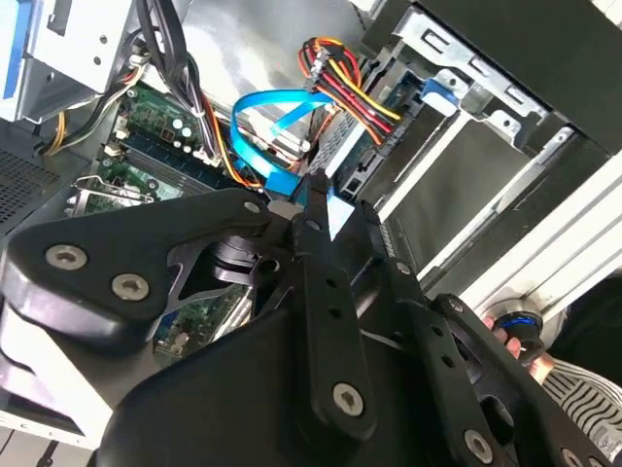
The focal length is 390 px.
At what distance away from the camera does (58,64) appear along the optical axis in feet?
0.552

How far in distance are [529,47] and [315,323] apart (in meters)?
0.150

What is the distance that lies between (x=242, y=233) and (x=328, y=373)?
50mm

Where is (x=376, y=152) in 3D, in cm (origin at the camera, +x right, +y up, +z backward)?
(3.5, 4.1, -20.0)

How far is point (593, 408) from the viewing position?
25.39 inches

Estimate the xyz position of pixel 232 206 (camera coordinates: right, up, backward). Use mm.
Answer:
(-21, 7, -106)

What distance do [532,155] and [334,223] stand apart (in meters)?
0.104

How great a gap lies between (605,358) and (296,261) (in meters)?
0.820

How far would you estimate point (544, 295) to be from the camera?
0.461 m

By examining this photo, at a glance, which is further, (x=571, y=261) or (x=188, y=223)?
(x=571, y=261)

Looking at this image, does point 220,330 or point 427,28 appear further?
point 220,330

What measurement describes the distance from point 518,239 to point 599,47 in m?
0.094

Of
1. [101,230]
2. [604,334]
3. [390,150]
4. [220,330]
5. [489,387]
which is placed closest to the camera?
[101,230]

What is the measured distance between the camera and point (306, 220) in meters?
0.120

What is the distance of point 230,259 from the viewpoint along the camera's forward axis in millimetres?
108

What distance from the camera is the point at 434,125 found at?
7.62 inches

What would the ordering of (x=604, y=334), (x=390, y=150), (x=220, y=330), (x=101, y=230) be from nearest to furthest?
(x=101, y=230), (x=390, y=150), (x=220, y=330), (x=604, y=334)

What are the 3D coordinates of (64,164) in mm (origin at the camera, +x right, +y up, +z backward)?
(-216, 59, -338)

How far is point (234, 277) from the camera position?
10.6cm

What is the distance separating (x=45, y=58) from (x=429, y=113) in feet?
0.582

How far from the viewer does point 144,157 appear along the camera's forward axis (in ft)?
1.051

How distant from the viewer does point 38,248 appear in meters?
0.066

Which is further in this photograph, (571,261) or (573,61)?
(571,261)
